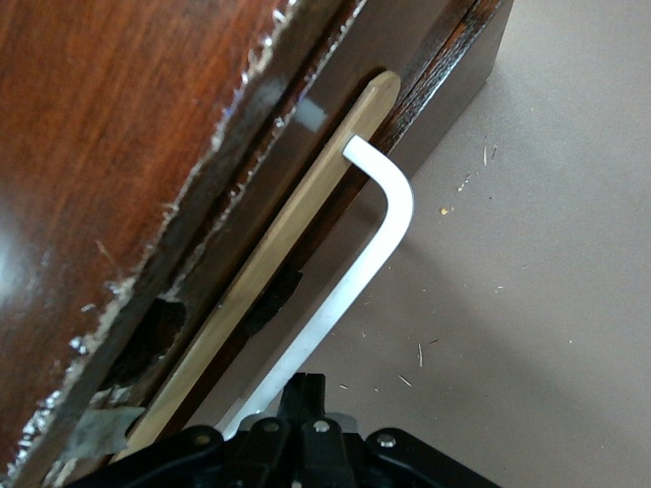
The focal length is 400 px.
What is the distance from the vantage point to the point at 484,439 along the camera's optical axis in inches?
10.88

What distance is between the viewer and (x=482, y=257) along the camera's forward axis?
265mm

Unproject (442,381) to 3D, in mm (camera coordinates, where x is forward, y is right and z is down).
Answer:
(281, 82, 96)

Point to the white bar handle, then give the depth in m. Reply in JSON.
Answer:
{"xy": [392, 220], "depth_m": 0.123}

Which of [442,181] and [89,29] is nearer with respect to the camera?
[89,29]

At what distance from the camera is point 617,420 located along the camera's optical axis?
250 mm

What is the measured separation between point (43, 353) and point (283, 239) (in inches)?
2.66

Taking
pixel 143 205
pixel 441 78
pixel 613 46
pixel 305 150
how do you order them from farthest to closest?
1. pixel 613 46
2. pixel 441 78
3. pixel 305 150
4. pixel 143 205

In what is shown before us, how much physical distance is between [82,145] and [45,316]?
4.1 centimetres

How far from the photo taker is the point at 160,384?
0.135 metres

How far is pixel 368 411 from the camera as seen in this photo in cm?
30.0

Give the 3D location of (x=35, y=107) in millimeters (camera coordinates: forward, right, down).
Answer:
(86, -65, -31)

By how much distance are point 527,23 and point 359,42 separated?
0.213 metres

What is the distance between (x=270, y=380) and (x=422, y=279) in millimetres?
167

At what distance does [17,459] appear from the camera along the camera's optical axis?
98mm

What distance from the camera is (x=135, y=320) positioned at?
0.304 feet

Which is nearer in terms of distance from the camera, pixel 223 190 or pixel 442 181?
pixel 223 190

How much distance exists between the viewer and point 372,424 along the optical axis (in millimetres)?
301
